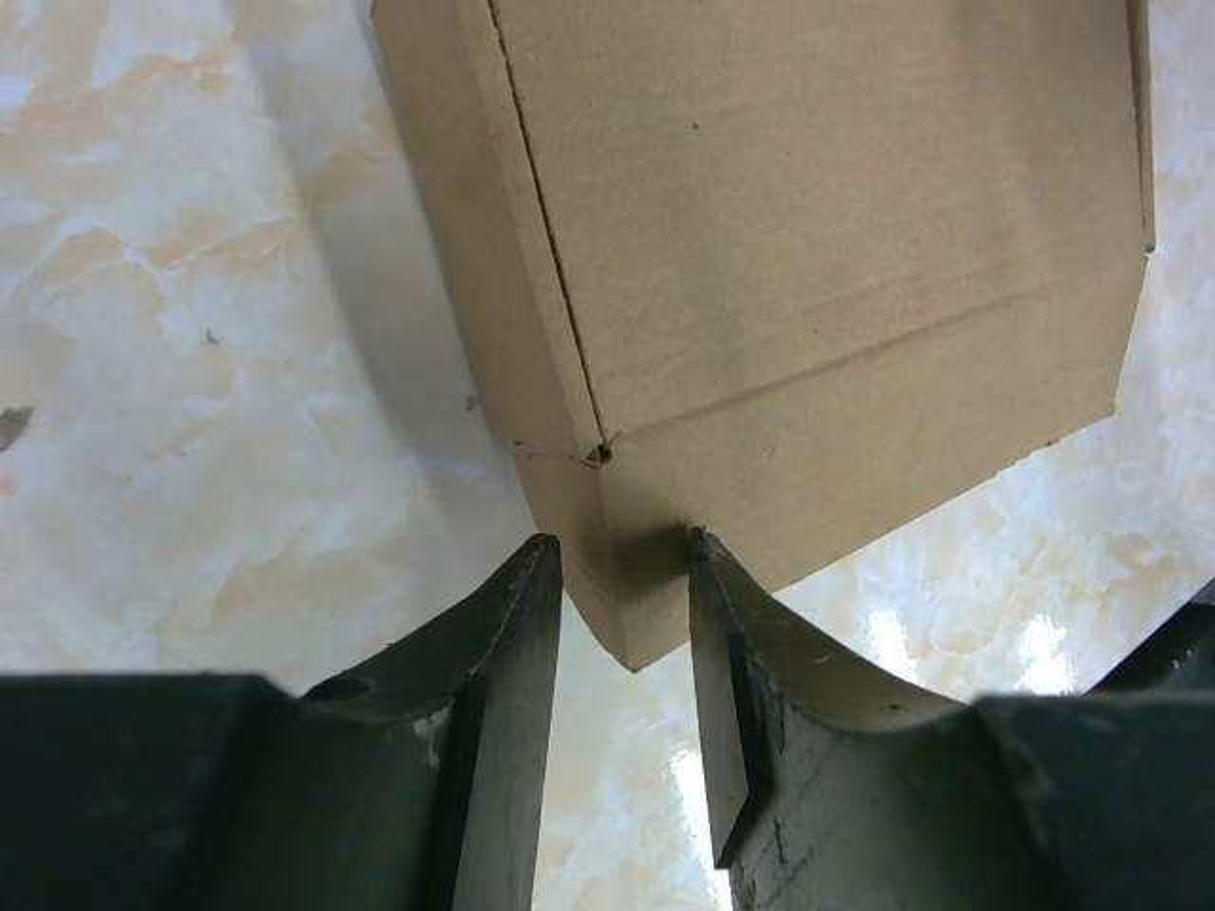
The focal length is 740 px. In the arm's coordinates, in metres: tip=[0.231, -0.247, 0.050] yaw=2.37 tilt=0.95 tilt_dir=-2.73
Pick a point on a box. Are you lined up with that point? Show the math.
Box: pixel (794, 260)
Going straight down, the gripper lands at: (621, 552)
Gap right in the picture ~ 0.029 m
Gap up in the picture ~ 0.058 m
Picture right, in the arm's axes = (cos(yaw), sin(yaw)) = (cos(2.37), sin(2.37)) = (-0.717, 0.697)
Picture up, in the arm's axes = (-sin(yaw), cos(yaw)) = (-0.697, -0.717)
Move = gap right * picture right + gap up * picture up = 0.029 * (-0.717, 0.697) + 0.058 * (-0.697, -0.717) = (-0.061, -0.021) m
Goal = tip + move = (0.231, -0.247) + (-0.061, -0.021) = (0.170, -0.268) m
Distance to move = sqrt((-0.061)**2 + (-0.021)**2) = 0.065 m
Lined up (within 0.02 m)? 0.065 >= 0.02, so no
